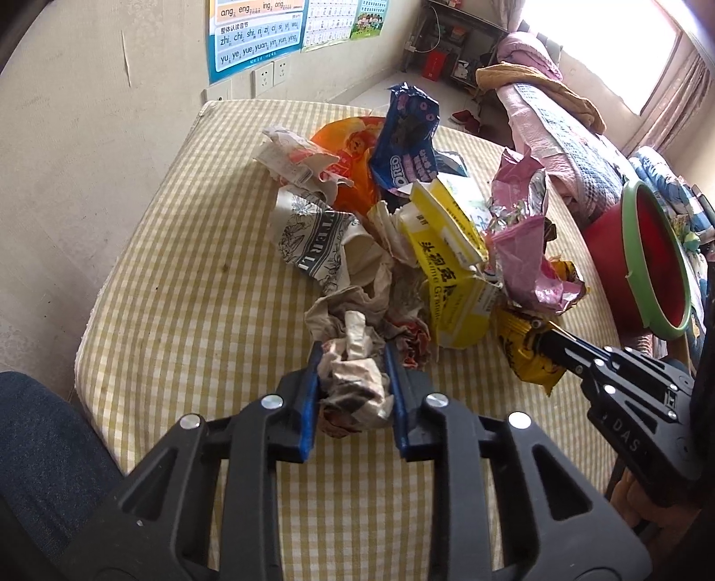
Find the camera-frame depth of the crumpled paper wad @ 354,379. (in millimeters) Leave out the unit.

88

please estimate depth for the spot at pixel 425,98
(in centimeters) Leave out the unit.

19.7

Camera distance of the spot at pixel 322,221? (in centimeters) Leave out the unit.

17.4

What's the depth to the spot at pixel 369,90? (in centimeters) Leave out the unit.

135.1

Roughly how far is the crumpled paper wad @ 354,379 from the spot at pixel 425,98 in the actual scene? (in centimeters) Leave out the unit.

22.8

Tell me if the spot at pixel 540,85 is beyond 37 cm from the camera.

yes

